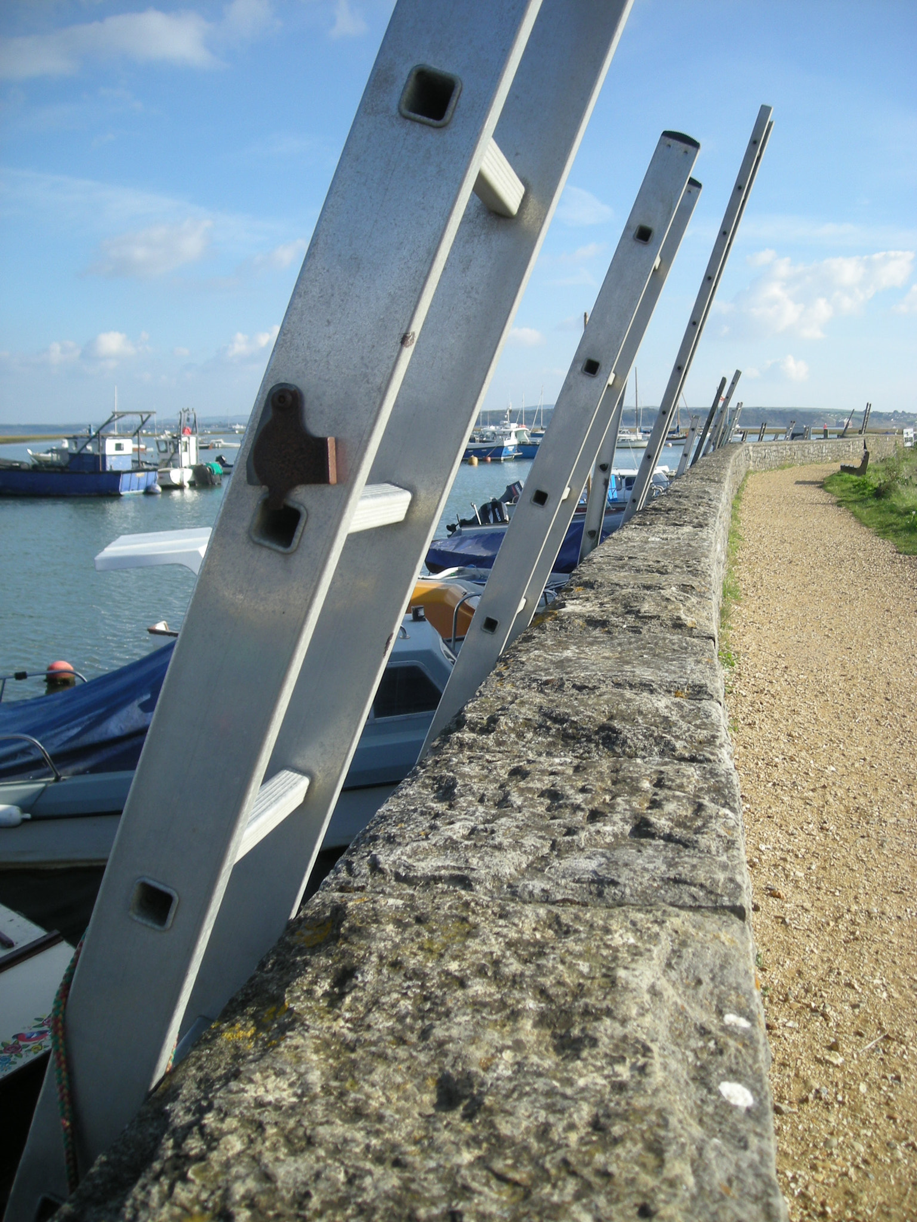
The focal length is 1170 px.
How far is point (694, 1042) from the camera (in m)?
1.338
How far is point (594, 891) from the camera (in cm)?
146.3
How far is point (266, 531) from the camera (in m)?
1.282
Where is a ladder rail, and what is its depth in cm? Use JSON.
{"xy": [569, 425], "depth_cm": 219.0}
